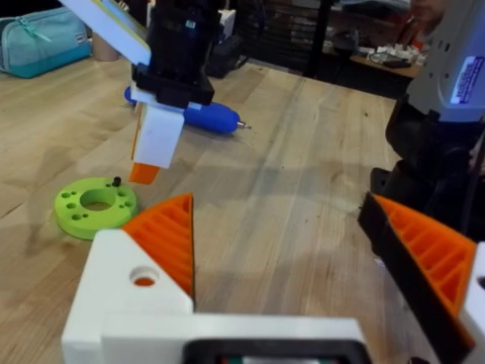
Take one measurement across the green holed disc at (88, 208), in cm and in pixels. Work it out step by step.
Physical size ≈ 9.0 cm
Edge pixels: (57, 222), (131, 189)
Size in pixels = √((131 - 57)² + (222 - 189)²) = 81 px
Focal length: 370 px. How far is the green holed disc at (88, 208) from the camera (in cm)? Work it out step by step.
Distance = focal length × physical size / size in pixels = 370 × 9.0 / 81 = 41.1 cm
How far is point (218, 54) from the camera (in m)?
0.827
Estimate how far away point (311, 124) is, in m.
0.701
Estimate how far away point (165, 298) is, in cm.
10.2
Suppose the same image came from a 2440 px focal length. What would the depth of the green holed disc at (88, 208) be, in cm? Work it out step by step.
Distance = focal length × physical size / size in pixels = 2440 × 9.0 / 81 = 271.1 cm
